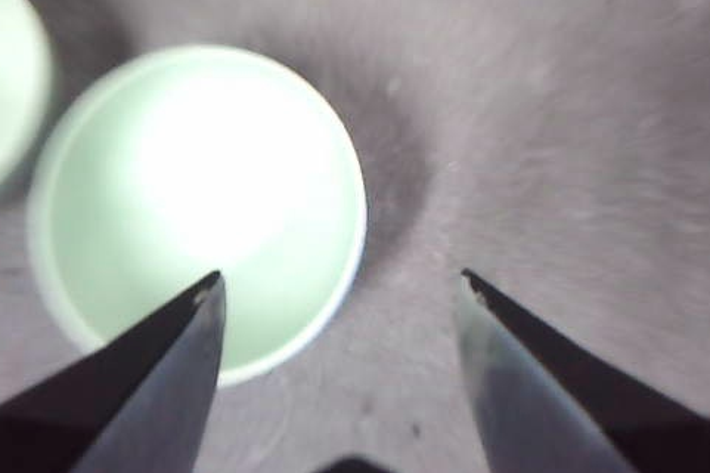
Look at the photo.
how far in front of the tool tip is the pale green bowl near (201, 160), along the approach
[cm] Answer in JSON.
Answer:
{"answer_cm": 20.0}
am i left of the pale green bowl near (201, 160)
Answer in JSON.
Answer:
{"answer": false}
